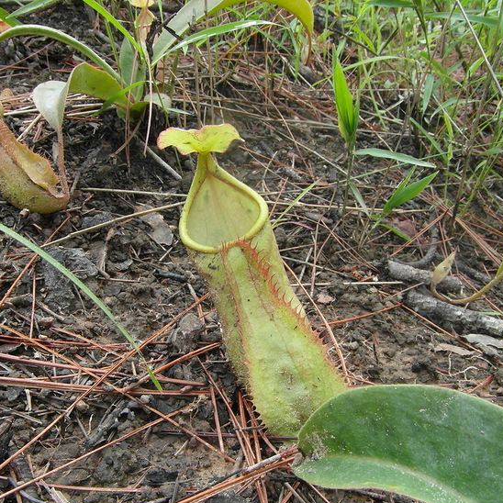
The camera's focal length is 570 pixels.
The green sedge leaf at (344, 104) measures 10 millimetres across.
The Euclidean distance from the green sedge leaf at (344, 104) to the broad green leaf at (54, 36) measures 163 millimetres.
